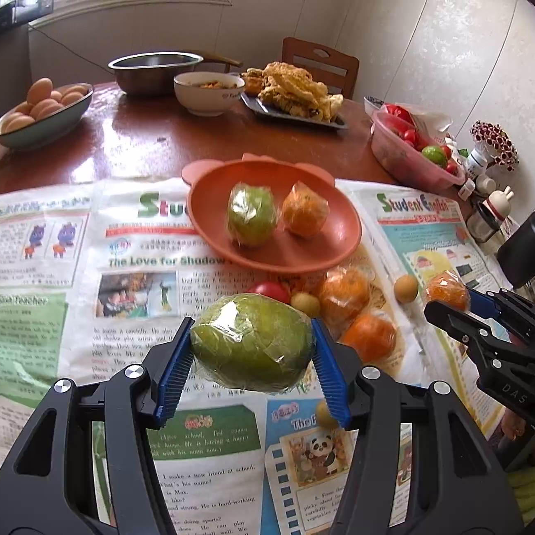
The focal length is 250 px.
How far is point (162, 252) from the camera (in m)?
0.19
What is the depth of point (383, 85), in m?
0.81
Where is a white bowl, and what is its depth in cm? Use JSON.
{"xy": [202, 101], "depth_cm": 30.6}
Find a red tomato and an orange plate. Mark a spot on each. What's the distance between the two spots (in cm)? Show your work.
Red tomato: at (270, 288), depth ≈ 16.3 cm
Orange plate: at (284, 253), depth ≈ 20.8 cm
Offset in the image plane ≈ 2.8 cm
Depth offset = 20.8 − 16.3 = 4.5 cm
Total distance = √(offset in the image plane² + depth offset²) = √(2.8² + 4.5²) = 5.3 cm
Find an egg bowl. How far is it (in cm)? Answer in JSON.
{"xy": [56, 125], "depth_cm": 22.8}
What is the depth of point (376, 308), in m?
0.20
